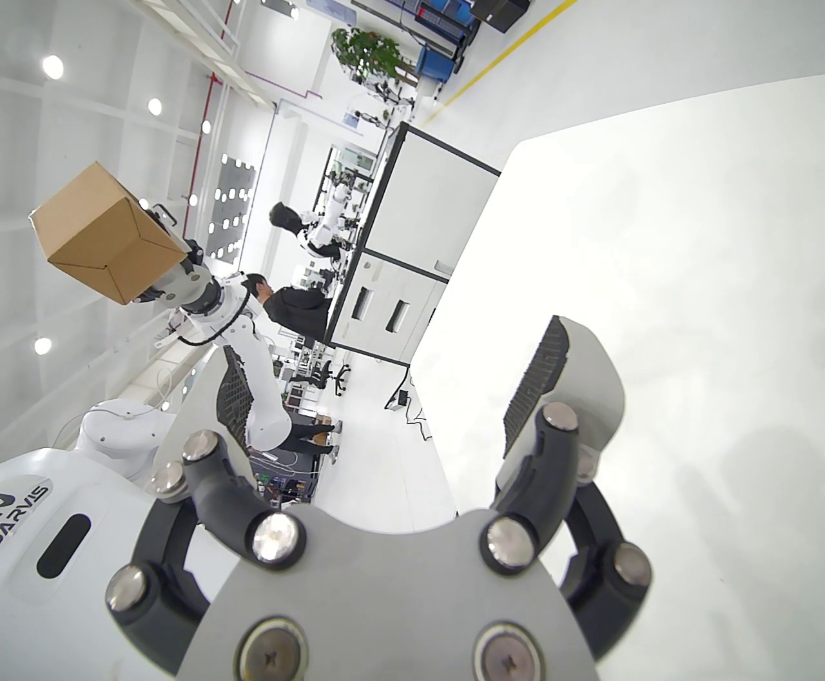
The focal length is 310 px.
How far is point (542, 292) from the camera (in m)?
0.444
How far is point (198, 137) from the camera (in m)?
4.726
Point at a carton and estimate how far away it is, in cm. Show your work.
Pixel: (95, 233)
Endpoints: (67, 273), (139, 205)
Size in the image = √((139 - 67)² + (273 - 205)²) = 99 px
Real size ≈ 8.5 cm
Distance from the camera = focal length × real size / size in the image = 310 × 8.5 / 99 = 26.6 cm
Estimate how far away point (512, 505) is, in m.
0.063
